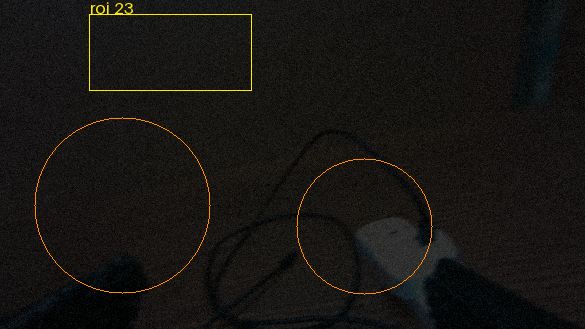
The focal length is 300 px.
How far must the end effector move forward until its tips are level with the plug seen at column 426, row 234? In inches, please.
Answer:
5.3
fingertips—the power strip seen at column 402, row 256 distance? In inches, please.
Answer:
7.7
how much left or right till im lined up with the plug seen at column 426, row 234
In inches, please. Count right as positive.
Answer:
4.6
